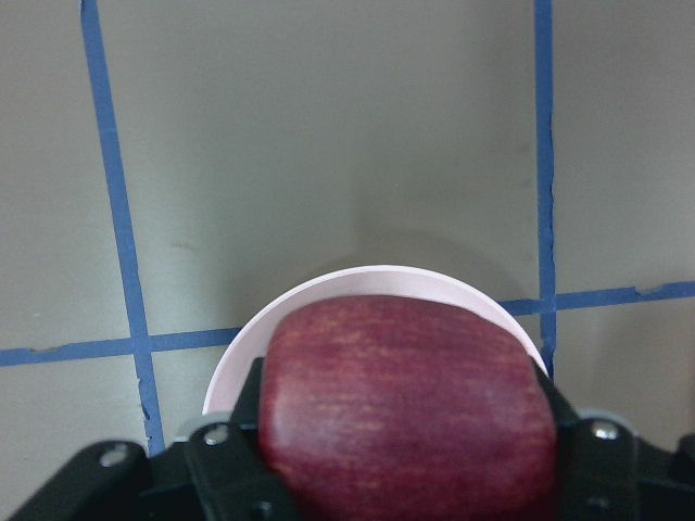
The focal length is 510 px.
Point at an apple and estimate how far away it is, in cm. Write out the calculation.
Pixel: (404, 411)
Opposite edges: (260, 408), (550, 408)
Span in the image = 550 - 260 = 290 px
Actual span ~ 6.8 cm
Depth = focal length * actual span / span in the image = 510 * 6.8 / 290 = 12.0 cm
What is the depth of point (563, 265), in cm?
30.2
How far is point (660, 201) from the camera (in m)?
0.299
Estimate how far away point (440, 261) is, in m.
0.297
